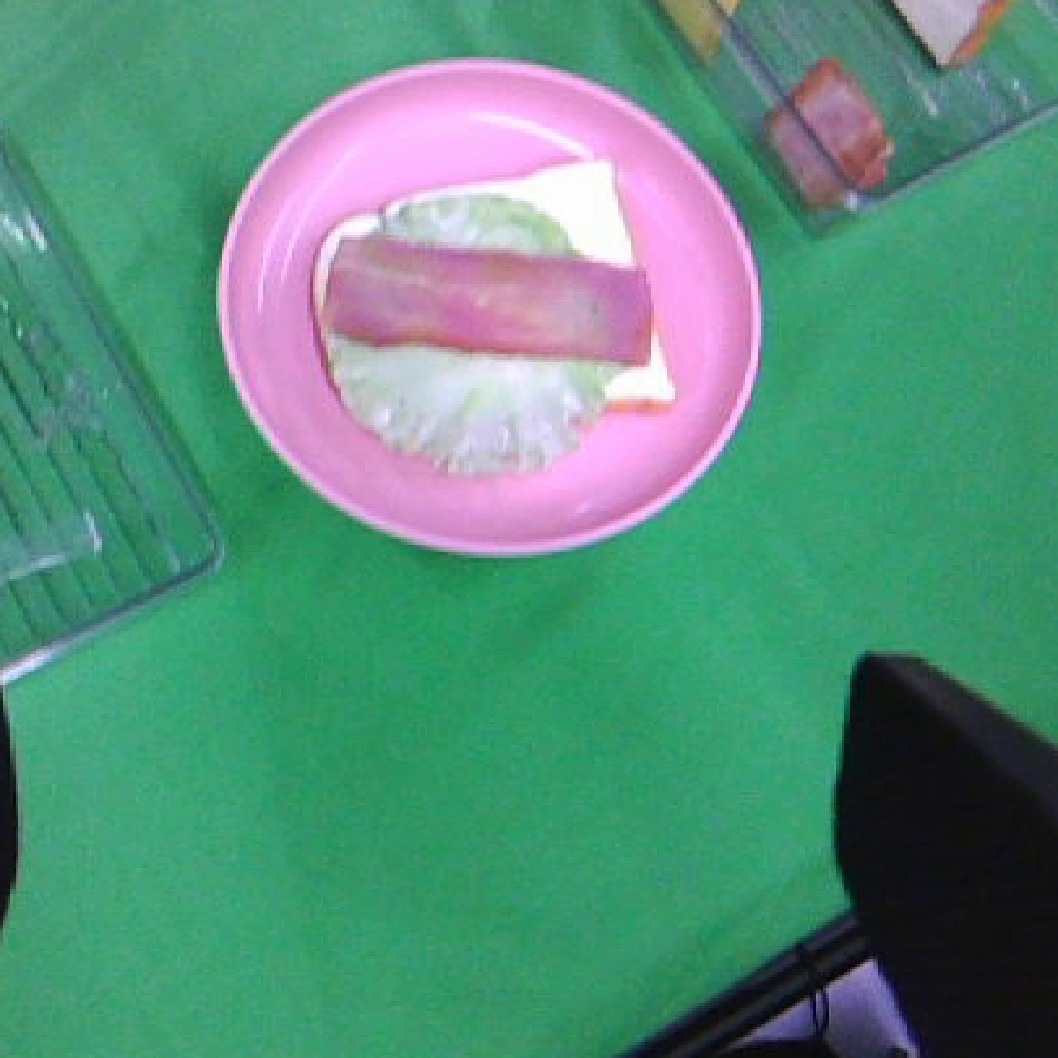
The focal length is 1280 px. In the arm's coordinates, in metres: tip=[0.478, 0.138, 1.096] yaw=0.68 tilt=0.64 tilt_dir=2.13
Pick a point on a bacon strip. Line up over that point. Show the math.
Bacon strip: at (394, 290)
Spot straight below the gripper: (301, 768)
Offset right in the image ≈ 0.028 m
Offset up in the image ≈ 0.178 m
Image right, in the arm's axes = (cos(yaw), sin(yaw)) = (cos(0.68), sin(0.68)) = (0.778, 0.629)
Image up, in the arm's axes = (-sin(yaw), cos(yaw)) = (-0.629, 0.778)
Move = offset right × image right + offset up × image up = 0.028 × (0.778, 0.629) + 0.178 × (-0.629, 0.778) = (-0.090, 0.156) m
New position = tip + move = (0.478, 0.138) + (-0.090, 0.156) = (0.388, 0.294) m
Length of the move = √((-0.090)² + 0.156²) = 0.180 m
Lined up before moving (within 0.02 m)? 0.180 ≥ 0.02, so no
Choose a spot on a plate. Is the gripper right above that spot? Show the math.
Plate: at (454, 121)
Spot straight below the gripper: (301, 768)
Offset right in the image ≈ 0.053 m
Offset up in the image ≈ 0.262 m
Image right, in the arm's axes = (cos(yaw), sin(yaw)) = (cos(0.68), sin(0.68)) = (0.778, 0.629)
Image up, in the arm's axes = (-sin(yaw), cos(yaw)) = (-0.629, 0.778)
Move = offset right × image right + offset up × image up = 0.053 × (0.778, 0.629) + 0.262 × (-0.629, 0.778) = (-0.124, 0.237) m
New position = tip + move = (0.478, 0.138) + (-0.124, 0.237) = (0.354, 0.375) m
Length of the move = √((-0.124)² + 0.237²) = 0.267 m
Lined up (within 0.02 m)? 0.267 ≥ 0.02, so no
